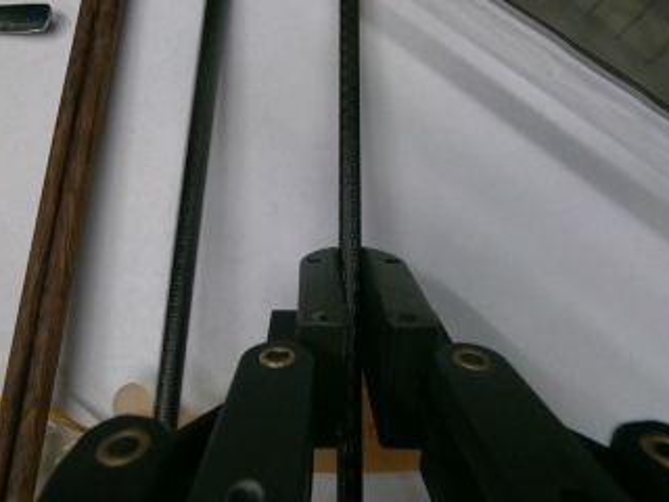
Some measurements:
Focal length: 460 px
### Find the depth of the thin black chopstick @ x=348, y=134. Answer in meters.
0.122 meters.

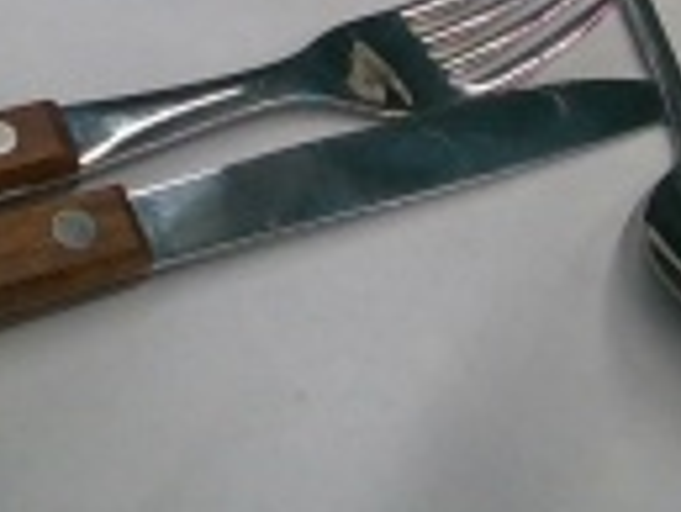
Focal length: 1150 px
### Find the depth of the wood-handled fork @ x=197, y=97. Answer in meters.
0.179 meters.

